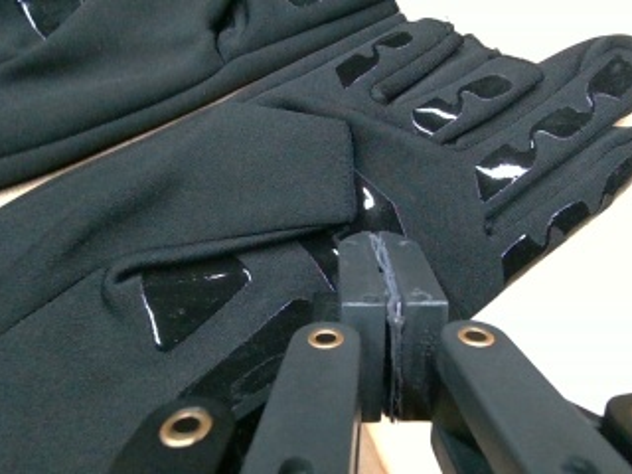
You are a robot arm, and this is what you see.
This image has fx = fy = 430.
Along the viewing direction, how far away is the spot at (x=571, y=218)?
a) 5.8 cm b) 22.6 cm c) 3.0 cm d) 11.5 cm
d
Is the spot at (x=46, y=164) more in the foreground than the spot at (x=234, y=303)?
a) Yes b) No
b
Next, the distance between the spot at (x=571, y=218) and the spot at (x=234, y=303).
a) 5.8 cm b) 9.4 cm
b
